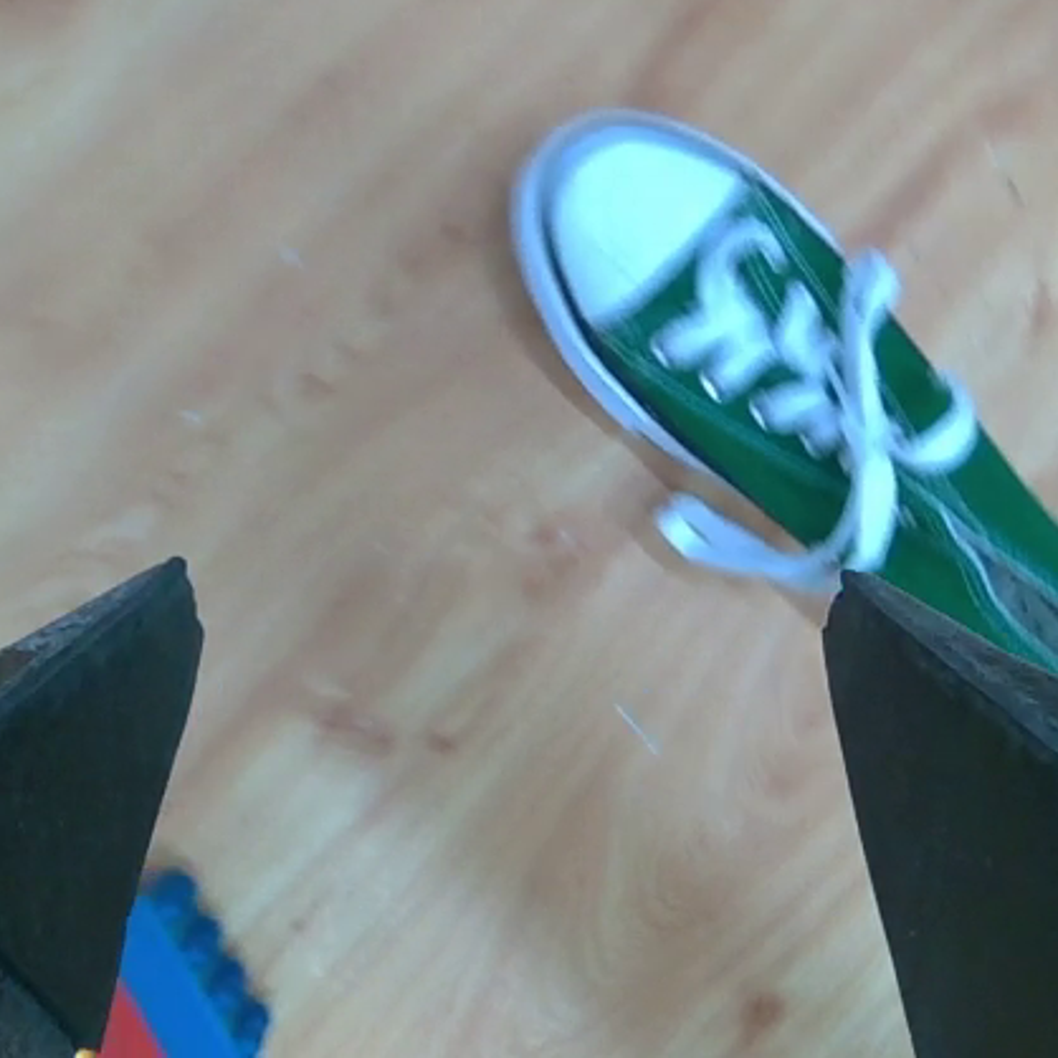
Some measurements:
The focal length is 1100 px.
100 mm wide hole, the white toe cap pass or not Answer: Yes.
How far back from the lens is the sneaker? Answer: It's about 334 mm away.
